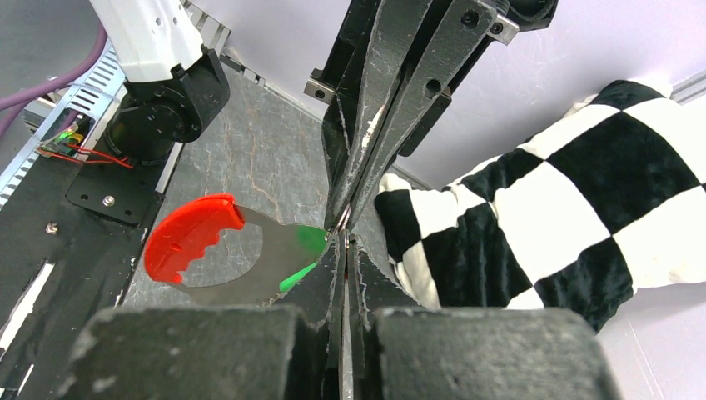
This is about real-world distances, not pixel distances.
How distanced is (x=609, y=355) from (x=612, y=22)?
1.915ft

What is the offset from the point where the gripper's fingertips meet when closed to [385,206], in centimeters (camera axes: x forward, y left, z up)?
(50.7, -6.5, 0.8)

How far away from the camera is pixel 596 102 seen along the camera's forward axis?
0.649m

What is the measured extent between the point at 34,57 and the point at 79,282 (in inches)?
10.00

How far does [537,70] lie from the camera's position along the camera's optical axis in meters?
0.682

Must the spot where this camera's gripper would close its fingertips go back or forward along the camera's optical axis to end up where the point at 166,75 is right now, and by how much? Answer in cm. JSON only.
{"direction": "forward", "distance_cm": 15.7}

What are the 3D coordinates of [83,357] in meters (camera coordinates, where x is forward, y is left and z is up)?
(0.031, 0.024, -0.014)

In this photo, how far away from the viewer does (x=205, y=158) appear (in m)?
0.479

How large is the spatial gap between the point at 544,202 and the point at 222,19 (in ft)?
2.006

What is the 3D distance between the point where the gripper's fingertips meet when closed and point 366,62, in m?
0.082

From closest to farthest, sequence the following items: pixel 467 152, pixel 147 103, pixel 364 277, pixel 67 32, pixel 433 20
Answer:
1. pixel 364 277
2. pixel 433 20
3. pixel 147 103
4. pixel 67 32
5. pixel 467 152

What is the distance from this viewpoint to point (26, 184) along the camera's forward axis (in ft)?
1.080

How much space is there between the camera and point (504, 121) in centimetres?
78.4

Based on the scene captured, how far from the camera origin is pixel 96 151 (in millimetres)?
374

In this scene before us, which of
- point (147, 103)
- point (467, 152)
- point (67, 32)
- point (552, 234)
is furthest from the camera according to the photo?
point (467, 152)

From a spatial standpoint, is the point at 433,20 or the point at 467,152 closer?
the point at 433,20

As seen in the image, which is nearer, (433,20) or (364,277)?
(364,277)

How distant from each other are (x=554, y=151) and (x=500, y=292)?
0.266 metres

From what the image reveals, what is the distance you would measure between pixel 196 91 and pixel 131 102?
0.222 feet

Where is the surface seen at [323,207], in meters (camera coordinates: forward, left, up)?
(0.589, 0.045, -0.010)

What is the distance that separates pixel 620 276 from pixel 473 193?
24.6cm

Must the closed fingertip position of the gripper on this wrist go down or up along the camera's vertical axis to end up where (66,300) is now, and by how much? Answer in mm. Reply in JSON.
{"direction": "down", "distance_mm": 70}

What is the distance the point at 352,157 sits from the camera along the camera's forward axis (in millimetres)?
167

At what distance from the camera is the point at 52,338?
0.296 metres

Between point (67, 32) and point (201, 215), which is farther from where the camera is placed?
point (67, 32)

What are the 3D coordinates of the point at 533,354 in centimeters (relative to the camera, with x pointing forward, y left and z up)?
(3.1, -1.6, -1.3)

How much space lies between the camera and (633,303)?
0.650 m
